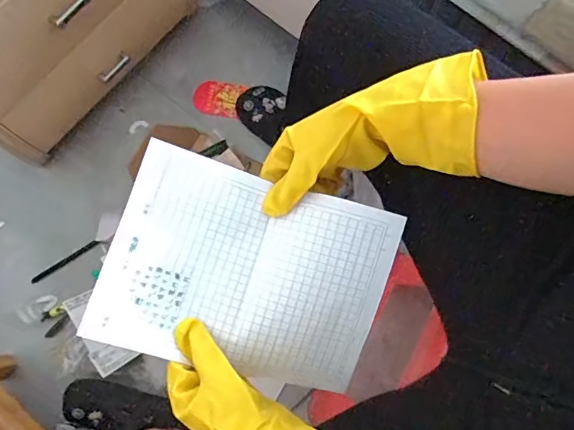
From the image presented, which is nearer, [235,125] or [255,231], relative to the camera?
[255,231]

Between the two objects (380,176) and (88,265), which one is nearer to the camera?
(380,176)

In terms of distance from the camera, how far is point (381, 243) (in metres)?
0.445

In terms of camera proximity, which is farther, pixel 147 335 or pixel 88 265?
pixel 88 265

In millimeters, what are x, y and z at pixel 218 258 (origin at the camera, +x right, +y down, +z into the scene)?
(-67, 42, 452)

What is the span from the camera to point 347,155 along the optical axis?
43.6cm

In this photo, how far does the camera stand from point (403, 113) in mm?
387

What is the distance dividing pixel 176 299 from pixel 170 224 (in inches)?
2.81

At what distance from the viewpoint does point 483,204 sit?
1.360 feet

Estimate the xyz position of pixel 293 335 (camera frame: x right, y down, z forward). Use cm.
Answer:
(0.6, 11.6, 44.5)

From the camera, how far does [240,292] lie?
44.7cm

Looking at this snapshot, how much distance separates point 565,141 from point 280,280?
25.9cm

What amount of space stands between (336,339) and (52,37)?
2.425 ft

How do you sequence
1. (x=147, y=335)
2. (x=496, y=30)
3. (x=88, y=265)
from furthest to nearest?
1. (x=88, y=265)
2. (x=496, y=30)
3. (x=147, y=335)

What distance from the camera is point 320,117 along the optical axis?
433mm

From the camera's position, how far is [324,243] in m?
0.445

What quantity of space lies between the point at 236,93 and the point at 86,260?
475mm

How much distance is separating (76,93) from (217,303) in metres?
0.633

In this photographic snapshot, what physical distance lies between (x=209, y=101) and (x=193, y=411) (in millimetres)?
759

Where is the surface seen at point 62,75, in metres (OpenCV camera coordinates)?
(-0.414, -0.257, 0.859)

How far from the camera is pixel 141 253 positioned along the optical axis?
17.15 inches

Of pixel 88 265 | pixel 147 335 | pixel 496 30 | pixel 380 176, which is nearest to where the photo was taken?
pixel 147 335

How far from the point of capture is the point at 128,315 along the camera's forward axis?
0.417m
